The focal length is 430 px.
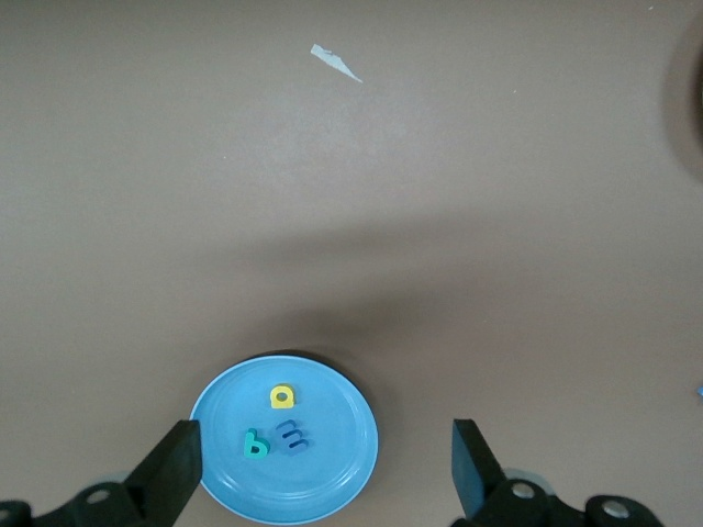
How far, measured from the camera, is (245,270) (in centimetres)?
42.9

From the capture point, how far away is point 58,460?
1.519ft

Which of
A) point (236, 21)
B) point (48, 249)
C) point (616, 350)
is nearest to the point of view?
point (236, 21)

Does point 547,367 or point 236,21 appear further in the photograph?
point 547,367

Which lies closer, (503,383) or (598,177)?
(598,177)

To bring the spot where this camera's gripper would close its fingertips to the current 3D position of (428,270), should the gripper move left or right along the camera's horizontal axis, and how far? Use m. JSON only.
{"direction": "right", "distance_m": 0.086}

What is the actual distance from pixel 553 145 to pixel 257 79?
0.290m

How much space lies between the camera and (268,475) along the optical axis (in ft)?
1.539

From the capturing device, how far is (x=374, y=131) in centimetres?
40.6

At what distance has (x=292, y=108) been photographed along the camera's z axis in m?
0.400

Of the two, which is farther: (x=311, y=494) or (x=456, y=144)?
(x=311, y=494)

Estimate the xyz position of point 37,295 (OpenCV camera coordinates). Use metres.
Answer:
(-0.321, 0.028, 0.427)

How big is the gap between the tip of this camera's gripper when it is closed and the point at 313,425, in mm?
316

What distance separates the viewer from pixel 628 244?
0.435m

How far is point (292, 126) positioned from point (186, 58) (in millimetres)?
114

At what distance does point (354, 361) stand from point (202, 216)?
0.214m

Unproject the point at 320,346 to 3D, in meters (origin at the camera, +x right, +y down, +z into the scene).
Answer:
(-0.036, 0.082, 0.447)

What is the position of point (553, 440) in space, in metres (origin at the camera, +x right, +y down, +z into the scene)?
(0.223, 0.194, 0.476)

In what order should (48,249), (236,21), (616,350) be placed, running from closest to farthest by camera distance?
(236,21)
(48,249)
(616,350)

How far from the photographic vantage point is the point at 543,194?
42.3cm

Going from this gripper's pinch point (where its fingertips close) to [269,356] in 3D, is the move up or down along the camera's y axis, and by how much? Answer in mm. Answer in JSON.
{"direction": "down", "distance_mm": 25}

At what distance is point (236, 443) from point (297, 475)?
0.076 metres

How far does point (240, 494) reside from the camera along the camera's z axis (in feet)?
1.519

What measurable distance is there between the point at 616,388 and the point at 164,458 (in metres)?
0.492

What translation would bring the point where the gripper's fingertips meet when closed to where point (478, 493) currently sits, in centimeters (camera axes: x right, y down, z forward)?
(4.4, 0.0, -4.8)

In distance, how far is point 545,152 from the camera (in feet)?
1.360

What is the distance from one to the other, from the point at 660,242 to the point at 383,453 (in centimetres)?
37.0
